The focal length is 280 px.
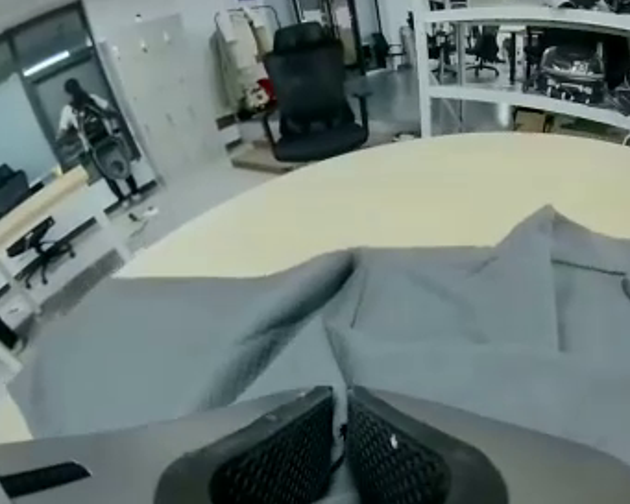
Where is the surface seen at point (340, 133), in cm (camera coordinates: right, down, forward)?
(14.0, -66.8, 150.2)

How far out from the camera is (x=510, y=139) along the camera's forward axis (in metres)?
0.325

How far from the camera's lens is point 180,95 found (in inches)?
114.09

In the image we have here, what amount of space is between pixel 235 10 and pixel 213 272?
4.507m

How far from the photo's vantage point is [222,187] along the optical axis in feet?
8.680

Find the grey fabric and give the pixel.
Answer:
(621, 375)

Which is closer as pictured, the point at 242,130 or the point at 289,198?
the point at 289,198

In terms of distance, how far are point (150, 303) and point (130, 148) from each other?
375.5cm

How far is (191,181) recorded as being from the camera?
9.910 feet

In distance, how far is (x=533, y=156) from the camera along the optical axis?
28.1 cm

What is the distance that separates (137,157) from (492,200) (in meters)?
3.909

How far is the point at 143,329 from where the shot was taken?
21.8 cm

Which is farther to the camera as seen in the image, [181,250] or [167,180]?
[167,180]

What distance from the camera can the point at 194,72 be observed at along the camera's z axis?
2931 millimetres

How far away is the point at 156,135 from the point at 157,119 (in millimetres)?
190

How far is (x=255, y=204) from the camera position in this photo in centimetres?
33.9

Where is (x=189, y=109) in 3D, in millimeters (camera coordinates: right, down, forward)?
(-1526, -1701, 3036)
